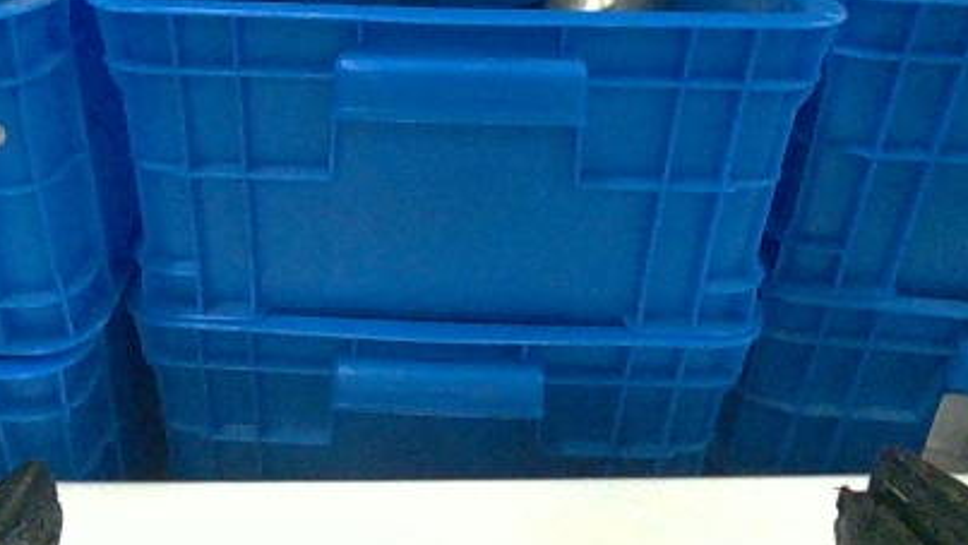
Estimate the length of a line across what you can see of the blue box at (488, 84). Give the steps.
Actual size ≈ 29.0 cm
Edges: (114, 74), (805, 93)
Apparent size = √((805 − 114)² + (93 − 74)²) = 691 px
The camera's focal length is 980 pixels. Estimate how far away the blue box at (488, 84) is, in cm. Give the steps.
Distance = focal length × actual size / apparent size = 980 × 29.0 / 691 = 41.1 cm
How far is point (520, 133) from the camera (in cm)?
41.2
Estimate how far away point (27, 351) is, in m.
0.44
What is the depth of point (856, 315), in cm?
49.7
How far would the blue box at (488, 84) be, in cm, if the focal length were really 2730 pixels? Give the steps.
Distance = focal length × actual size / apparent size = 2730 × 29.0 / 691 = 114.6 cm
